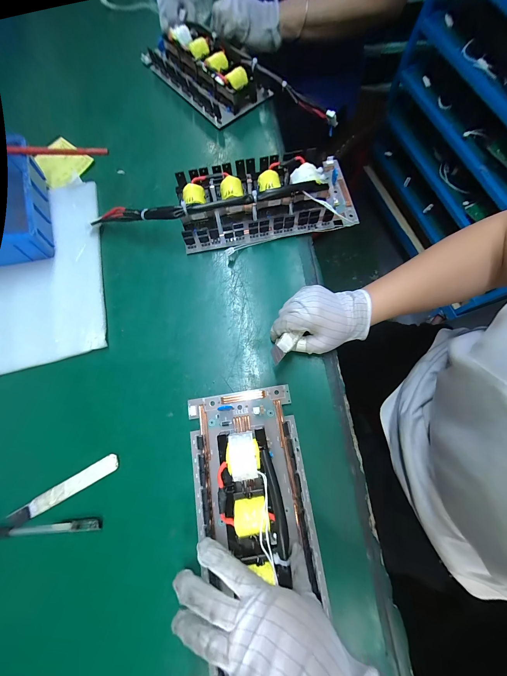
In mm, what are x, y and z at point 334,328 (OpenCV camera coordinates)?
(105, -12, 318)

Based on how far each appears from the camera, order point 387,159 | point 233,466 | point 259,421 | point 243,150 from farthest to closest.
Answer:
point 387,159
point 243,150
point 259,421
point 233,466

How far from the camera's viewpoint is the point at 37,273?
0.387m

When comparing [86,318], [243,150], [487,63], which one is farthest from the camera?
[487,63]

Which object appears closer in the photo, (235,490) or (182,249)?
(235,490)

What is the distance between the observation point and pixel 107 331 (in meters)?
0.366

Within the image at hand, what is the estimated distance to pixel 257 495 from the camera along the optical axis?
0.275m

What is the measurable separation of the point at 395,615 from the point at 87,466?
0.403 metres

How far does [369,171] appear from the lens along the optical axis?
1.106m

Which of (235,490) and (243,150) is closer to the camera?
(235,490)

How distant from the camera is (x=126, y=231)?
1.372 ft

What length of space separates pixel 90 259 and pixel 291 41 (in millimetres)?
600

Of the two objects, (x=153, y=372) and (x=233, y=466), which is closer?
(x=233, y=466)

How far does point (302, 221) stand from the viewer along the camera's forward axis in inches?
15.54

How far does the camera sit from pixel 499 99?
72.7cm

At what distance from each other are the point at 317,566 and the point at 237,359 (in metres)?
0.263

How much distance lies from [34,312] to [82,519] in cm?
29.9

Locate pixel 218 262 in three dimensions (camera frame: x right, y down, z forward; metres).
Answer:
(-0.057, -0.124, 0.406)

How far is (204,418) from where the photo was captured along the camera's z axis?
0.330 m

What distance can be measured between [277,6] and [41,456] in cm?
86.1

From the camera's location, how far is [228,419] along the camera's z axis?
1.075 feet

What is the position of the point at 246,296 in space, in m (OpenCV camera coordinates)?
(-0.011, -0.064, 0.385)

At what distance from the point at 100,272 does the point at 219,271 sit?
0.623ft
